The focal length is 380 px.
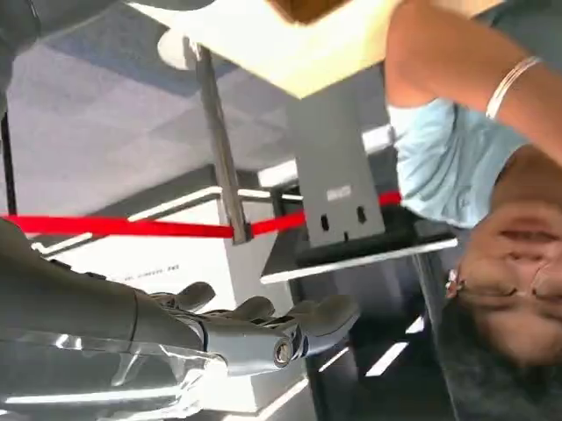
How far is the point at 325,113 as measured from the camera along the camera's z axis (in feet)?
3.714

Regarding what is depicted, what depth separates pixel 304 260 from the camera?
1.054m

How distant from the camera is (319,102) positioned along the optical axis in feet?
3.755

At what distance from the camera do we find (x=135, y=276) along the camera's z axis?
361.0 centimetres

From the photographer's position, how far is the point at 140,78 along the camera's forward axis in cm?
179.2

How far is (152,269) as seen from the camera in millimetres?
3525

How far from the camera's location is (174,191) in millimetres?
3390

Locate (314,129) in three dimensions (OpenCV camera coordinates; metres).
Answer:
(0.097, -0.239, 1.130)

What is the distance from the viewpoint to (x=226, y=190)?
1.468 m

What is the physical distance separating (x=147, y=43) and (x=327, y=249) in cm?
119.3

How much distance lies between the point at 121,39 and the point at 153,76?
294mm

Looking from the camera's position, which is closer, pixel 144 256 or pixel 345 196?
pixel 345 196

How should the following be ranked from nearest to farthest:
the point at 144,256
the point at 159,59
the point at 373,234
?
the point at 373,234 → the point at 159,59 → the point at 144,256

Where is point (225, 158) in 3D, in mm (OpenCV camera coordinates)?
(-220, -205, 1481)

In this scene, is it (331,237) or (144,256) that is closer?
(331,237)

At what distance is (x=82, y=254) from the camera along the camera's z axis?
4.023 metres

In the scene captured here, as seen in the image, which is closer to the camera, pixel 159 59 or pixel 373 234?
pixel 373 234

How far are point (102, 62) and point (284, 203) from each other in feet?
8.820

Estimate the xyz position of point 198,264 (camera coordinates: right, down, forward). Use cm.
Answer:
(-72.6, 47.6, 330.1)

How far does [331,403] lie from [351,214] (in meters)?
3.674

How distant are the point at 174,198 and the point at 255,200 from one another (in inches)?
32.22

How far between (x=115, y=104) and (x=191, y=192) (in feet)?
4.548

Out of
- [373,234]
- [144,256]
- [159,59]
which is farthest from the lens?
[144,256]
